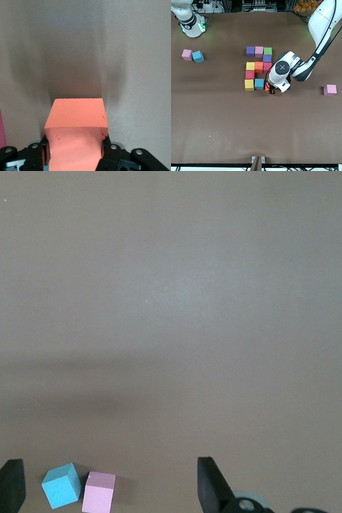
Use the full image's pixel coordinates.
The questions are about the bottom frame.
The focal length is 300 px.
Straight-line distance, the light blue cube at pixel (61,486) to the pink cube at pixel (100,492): 0.080 meters.
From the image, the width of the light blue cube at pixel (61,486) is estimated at 0.080 meters.
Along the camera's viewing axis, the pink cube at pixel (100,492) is 0.607 meters out.
